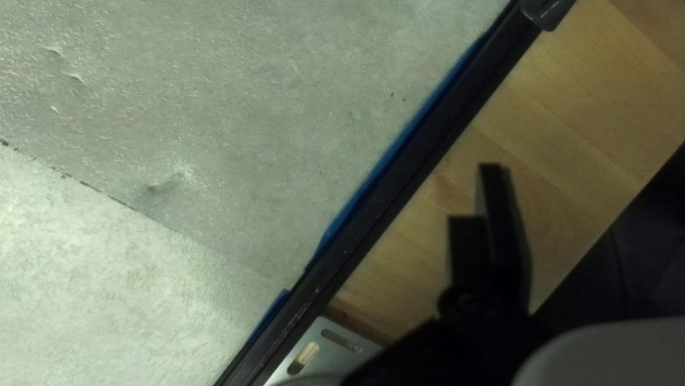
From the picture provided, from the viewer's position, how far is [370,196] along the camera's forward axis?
1.240 ft

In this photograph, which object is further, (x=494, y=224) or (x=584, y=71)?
(x=584, y=71)

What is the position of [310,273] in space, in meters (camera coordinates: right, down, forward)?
(-0.018, 0.048, 0.395)

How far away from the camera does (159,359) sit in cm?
42.4

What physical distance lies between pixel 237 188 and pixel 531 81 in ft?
0.605

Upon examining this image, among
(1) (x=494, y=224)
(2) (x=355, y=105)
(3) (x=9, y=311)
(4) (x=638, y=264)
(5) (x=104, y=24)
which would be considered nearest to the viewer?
(1) (x=494, y=224)

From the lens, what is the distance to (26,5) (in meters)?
0.333

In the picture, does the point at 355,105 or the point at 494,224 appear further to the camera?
the point at 355,105

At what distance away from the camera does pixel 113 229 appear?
1.265 feet

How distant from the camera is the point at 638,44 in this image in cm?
36.6

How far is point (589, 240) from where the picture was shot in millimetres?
418

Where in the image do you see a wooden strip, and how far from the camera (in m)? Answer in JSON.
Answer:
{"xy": [629, 72], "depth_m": 0.373}

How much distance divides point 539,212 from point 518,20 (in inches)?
5.19

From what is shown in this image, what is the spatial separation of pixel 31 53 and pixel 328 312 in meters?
0.221

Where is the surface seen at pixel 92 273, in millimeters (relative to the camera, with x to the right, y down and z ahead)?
(-143, 46, 395)

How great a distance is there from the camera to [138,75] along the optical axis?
0.351m

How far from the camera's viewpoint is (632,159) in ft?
1.303

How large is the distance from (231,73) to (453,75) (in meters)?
0.124
